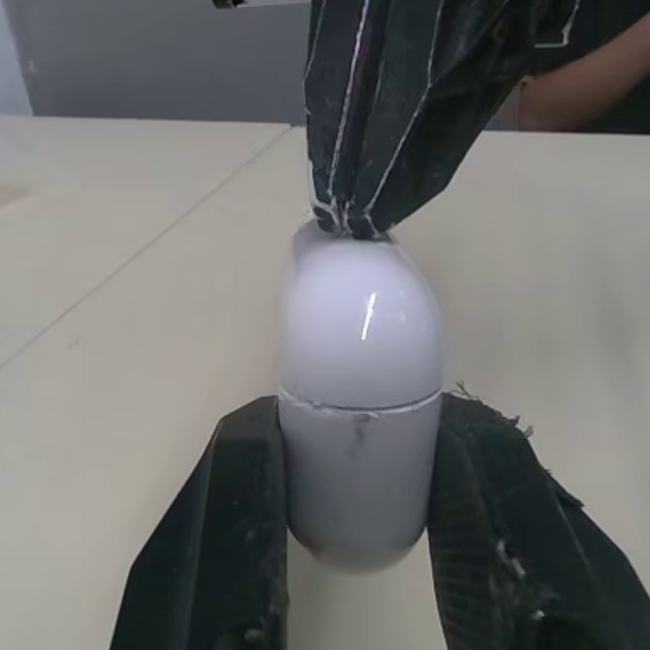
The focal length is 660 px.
Q1. How long does the earbud case measure from end to end? Use a full sentence.
A1. In real life, the earbud case is about 4.2 cm long.

Q2. What's the earbud case's width? Use a full sentence.
A2. The earbud case is roughly 2.0 cm across.

